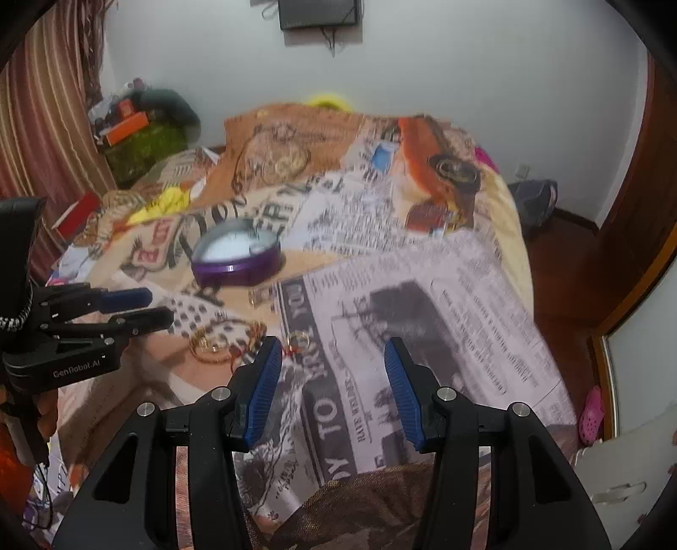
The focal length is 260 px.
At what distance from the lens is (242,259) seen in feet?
0.822

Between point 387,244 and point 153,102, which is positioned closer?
point 387,244

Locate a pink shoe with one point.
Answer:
[593, 413]

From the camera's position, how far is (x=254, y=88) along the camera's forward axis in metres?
1.178

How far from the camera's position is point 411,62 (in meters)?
0.932

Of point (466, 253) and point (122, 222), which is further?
point (122, 222)

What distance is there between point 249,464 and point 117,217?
3.242ft

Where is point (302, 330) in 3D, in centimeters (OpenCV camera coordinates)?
(-2.4, 4.5, 22.4)

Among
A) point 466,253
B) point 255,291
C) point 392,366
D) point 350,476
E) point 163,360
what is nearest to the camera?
point 392,366

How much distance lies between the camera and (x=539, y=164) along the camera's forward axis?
1.108 metres

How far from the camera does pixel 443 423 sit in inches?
2.59

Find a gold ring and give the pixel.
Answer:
(298, 340)

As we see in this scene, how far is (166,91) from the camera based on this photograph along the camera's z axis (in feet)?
3.437

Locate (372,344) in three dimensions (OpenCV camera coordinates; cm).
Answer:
(3.5, 5.3, 20.7)

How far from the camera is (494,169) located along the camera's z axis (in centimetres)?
56.6

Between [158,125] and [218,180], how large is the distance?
1173 mm

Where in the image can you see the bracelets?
(220,339)

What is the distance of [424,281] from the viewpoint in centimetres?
25.6

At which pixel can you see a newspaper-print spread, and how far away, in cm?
(423,304), 23.5 cm

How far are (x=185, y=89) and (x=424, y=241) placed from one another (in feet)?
5.953

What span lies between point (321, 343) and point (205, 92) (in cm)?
176.0
